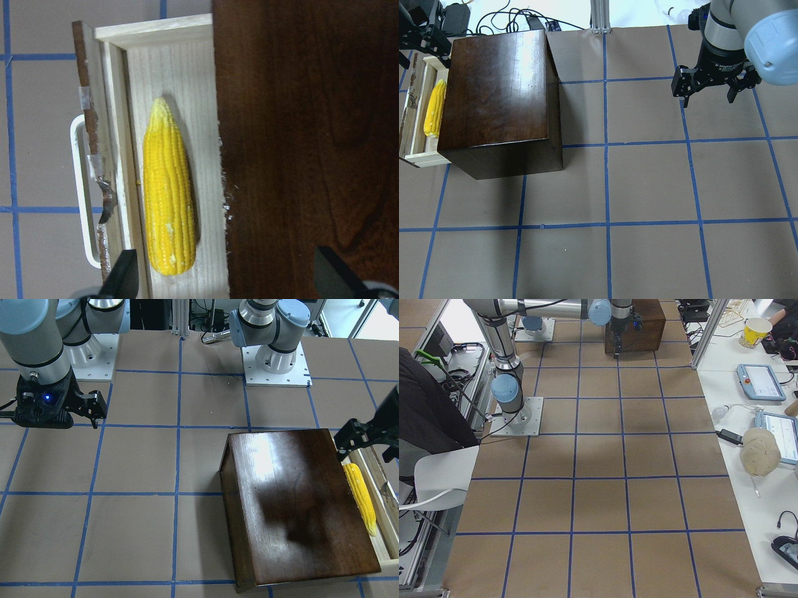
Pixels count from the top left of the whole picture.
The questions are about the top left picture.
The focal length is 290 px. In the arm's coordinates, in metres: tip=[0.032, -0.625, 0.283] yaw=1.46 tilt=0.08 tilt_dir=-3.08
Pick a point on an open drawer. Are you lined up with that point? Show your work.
Open drawer: at (144, 81)
Spot straight below the gripper: (215, 193)
Offset right in the picture ≈ -0.079 m
Offset up in the picture ≈ 0.131 m
Picture right, in the arm's axes = (cos(yaw), sin(yaw)) = (cos(1.46), sin(1.46)) = (0.111, 0.994)
Picture up, in the arm's axes = (-sin(yaw), cos(yaw)) = (-0.994, 0.111)
Move = offset right × picture right + offset up × picture up = -0.079 × (0.111, 0.994) + 0.131 × (-0.994, 0.111) = (-0.139, -0.064) m
New position = tip + move = (0.032, -0.625) + (-0.139, -0.064) = (-0.107, -0.689) m
Distance to move = √((-0.139)² + (-0.064)²) = 0.153 m
Lined up (within 0.02 m)? 0.153 ≥ 0.02, so no
